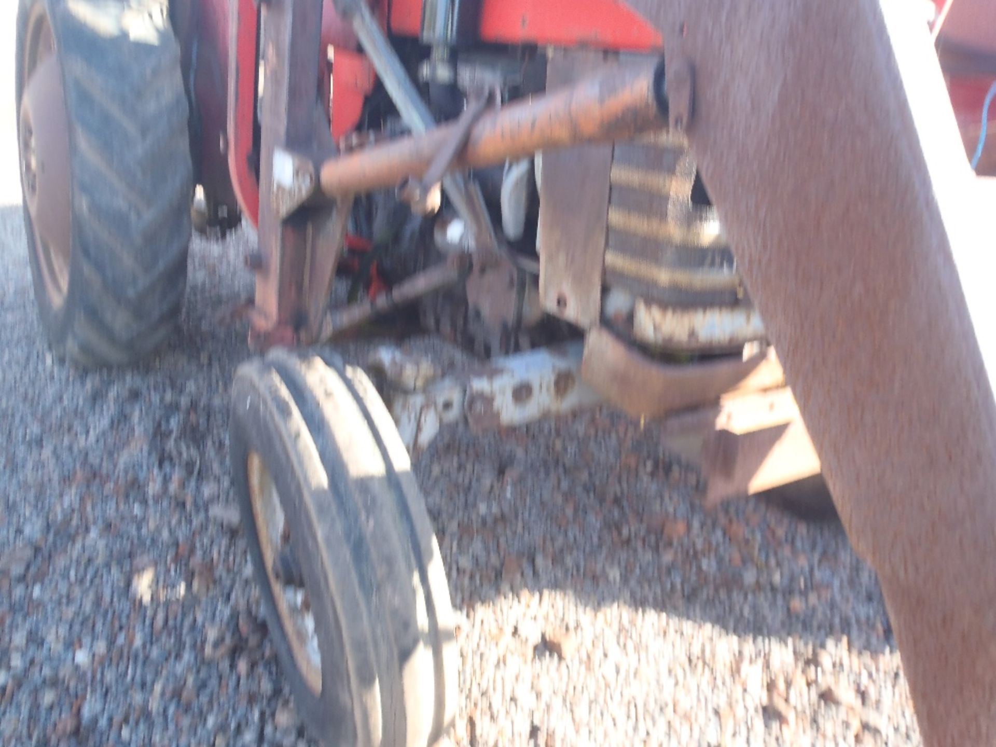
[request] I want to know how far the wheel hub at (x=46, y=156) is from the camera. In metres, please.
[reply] Around 2.900 metres.
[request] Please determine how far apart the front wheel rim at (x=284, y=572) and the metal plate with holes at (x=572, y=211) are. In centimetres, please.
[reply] Estimated: 82.9 centimetres.
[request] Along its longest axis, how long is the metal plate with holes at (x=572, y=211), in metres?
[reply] around 0.466 metres
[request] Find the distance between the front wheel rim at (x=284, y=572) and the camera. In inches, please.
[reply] Roughly 85.0 inches from the viewpoint.
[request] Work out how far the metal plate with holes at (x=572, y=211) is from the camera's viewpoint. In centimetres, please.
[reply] 205.1 centimetres from the camera.
